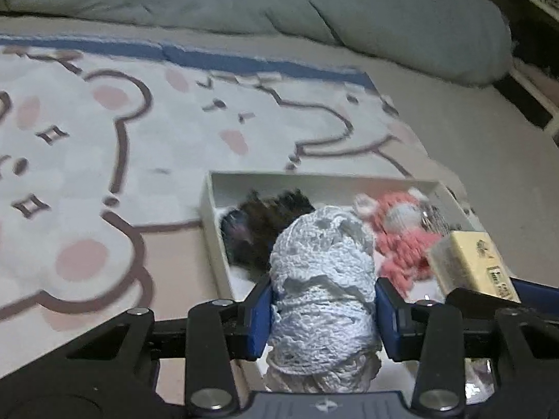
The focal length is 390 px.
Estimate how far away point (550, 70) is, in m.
1.185
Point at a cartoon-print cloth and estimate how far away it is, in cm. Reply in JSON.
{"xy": [51, 158], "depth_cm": 31.6}
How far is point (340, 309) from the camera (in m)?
0.126
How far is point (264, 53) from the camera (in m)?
0.678
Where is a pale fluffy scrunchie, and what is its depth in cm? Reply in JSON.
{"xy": [324, 338], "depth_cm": 12.2}
